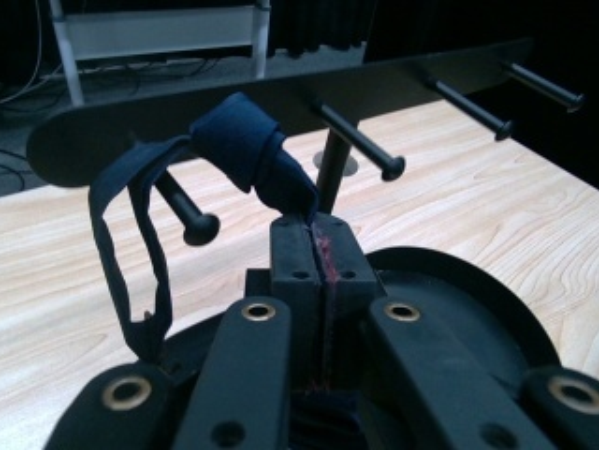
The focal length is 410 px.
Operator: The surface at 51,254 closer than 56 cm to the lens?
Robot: yes
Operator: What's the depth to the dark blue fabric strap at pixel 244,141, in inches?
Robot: 3.6 in
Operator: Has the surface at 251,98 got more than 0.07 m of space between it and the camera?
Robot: yes
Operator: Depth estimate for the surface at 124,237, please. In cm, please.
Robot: 32.5 cm
